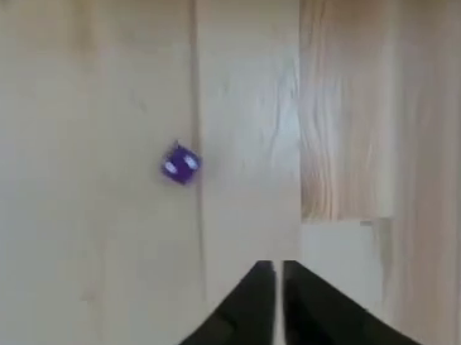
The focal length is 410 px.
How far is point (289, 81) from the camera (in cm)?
17.7
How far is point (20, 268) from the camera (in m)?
0.17
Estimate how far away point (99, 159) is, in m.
0.17
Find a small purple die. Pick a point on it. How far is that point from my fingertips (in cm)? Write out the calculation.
Where the fingertips would meet: pixel (279, 276), depth ≈ 10.9 cm
Small purple die: pixel (181, 164), depth ≈ 16.1 cm
Forward = object depth - fingertip depth = 16.1 - 10.9 = 5.2 cm
Right of the fingertips ≈ -3.4 cm
Down from the fingertips ≈ -3.5 cm
Total distance = √(forward² + right² + down²) = √(5.2² + (-3.4)² + (-3.5)²) = 7.1 cm
